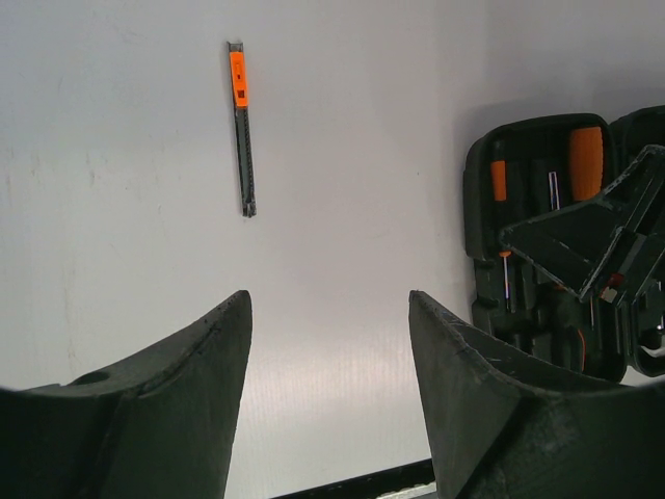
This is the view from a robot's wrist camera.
Judged from the camera's view, is the sentence 'the fat orange handle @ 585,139 is not on the gripper's right' true or false?
=> False
To close the horizontal gap between the fat orange handle and the gripper by moving only the fat orange handle, should it be shifted left or right?
=> Left
Which way should the camera turn, left or right, for the tool case @ 594,338 to leave the frame before whatever is at the centre of the current view does?
=> Left
